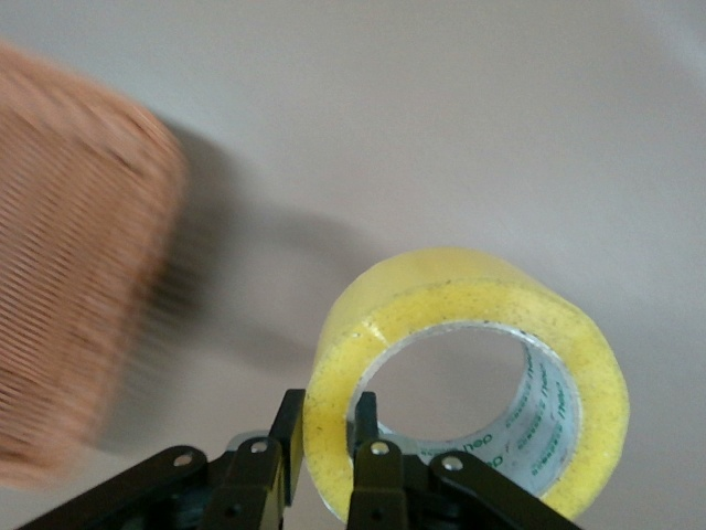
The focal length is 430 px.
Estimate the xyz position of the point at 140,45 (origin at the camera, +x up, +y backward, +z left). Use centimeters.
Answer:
(14.9, -28.3, 14.4)

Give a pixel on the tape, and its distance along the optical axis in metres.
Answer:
[441, 309], 0.130 metres

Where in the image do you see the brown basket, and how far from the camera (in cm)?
(76, 276), 29.9 cm

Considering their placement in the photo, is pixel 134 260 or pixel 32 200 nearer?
pixel 134 260

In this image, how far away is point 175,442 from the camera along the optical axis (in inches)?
12.71

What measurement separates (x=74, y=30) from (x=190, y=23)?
0.248 ft

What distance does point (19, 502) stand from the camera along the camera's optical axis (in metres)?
0.323

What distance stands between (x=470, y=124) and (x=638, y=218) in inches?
5.72

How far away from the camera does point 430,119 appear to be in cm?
29.9

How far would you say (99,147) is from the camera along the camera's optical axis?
28.2cm

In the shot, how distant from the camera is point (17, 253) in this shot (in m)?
0.295

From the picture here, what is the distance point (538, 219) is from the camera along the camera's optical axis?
31.3cm

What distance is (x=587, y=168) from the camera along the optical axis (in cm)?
30.9

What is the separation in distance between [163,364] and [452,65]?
29.8 centimetres

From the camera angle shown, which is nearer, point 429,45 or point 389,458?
point 389,458

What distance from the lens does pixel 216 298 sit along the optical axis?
30.9 cm

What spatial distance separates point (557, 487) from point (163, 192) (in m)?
0.232

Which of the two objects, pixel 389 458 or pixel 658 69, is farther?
pixel 658 69

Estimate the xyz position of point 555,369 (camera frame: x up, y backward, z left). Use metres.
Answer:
(-0.033, -0.142, -0.066)
